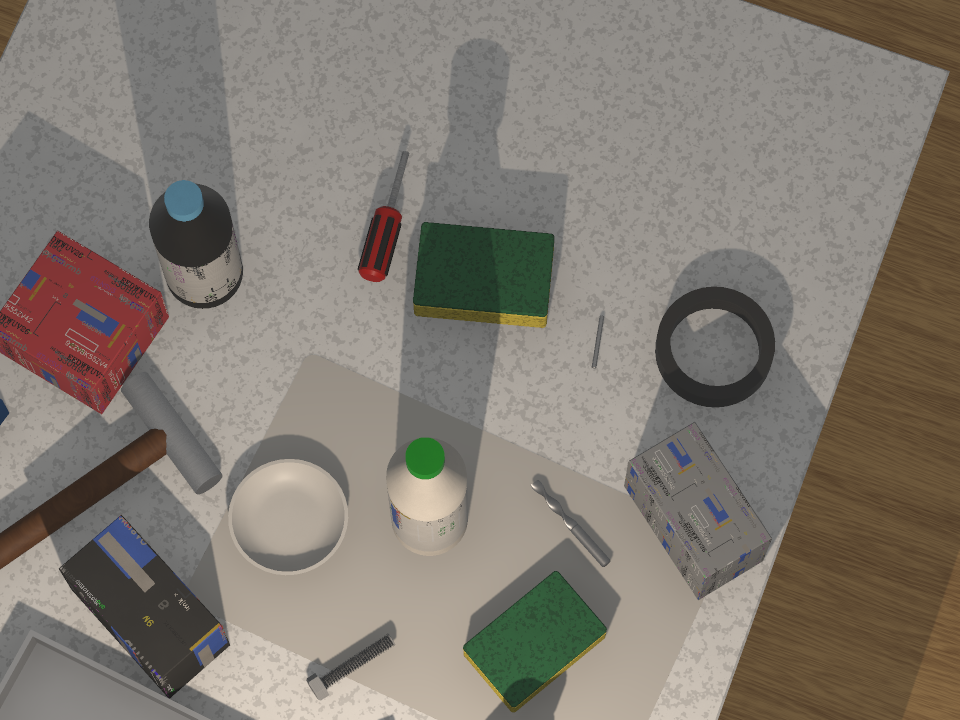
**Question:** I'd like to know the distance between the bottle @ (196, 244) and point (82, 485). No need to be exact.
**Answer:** Approx. 0.2 m

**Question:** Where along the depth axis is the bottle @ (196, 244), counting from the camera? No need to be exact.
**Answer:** Approx. 2.2 m

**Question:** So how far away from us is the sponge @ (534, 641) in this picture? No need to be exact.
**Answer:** Approx. 2.3 m

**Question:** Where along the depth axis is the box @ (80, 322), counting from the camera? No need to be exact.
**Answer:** Approx. 2.3 m

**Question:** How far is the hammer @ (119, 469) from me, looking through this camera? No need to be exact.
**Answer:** Approx. 2.3 m

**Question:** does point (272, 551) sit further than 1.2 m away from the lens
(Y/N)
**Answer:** Y

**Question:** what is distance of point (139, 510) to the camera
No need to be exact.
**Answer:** Approx. 2.3 m

